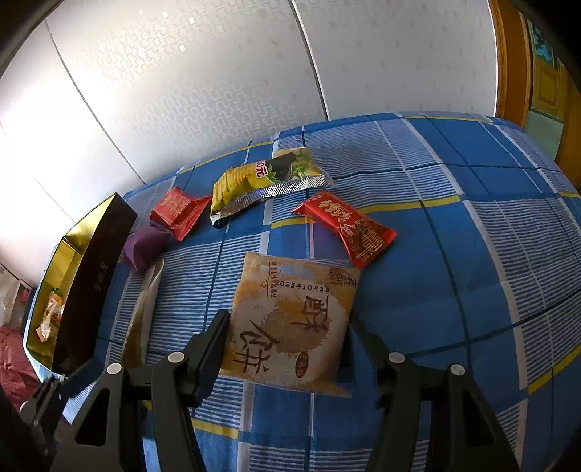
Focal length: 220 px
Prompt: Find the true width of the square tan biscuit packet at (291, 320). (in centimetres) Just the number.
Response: 5.9

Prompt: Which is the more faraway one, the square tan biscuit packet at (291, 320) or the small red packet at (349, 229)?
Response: small red packet

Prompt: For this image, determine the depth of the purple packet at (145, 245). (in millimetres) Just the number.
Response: 200

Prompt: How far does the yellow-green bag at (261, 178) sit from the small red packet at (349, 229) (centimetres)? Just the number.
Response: 9.1

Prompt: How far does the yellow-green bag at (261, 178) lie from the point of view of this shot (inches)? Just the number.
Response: 7.3

